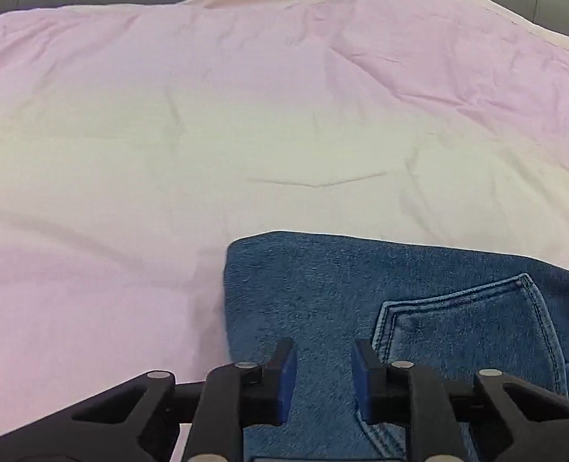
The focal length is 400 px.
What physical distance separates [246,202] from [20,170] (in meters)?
0.241

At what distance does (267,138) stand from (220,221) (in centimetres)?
13.2

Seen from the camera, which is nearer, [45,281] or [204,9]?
[45,281]

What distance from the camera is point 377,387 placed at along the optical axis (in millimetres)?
98

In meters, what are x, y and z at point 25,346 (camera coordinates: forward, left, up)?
(0.226, 0.183, -0.076)

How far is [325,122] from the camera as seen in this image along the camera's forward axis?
1.513 ft

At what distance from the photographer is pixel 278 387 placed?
0.330ft

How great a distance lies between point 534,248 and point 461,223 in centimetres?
9.3

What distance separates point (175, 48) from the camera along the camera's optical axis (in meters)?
0.533

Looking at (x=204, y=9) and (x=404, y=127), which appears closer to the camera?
(x=404, y=127)

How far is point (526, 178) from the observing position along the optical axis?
46.2 cm

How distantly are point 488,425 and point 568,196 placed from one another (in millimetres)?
533

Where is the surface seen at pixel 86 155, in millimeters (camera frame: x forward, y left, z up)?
(366, 203, 78)

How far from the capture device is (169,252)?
303mm

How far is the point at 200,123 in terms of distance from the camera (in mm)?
423

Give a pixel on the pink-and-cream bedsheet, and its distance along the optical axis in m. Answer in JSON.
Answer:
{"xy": [163, 135], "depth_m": 0.402}

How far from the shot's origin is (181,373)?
0.237 meters

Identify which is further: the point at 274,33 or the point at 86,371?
the point at 274,33
